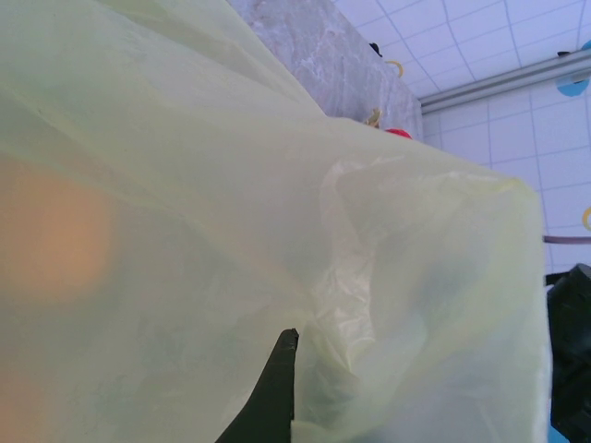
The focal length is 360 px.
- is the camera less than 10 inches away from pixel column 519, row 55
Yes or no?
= no
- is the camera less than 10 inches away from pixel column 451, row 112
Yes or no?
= no
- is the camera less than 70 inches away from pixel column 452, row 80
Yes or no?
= yes
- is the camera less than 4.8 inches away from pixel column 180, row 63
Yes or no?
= no
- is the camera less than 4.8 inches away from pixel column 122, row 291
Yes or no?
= no
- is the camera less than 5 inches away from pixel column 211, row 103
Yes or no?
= no
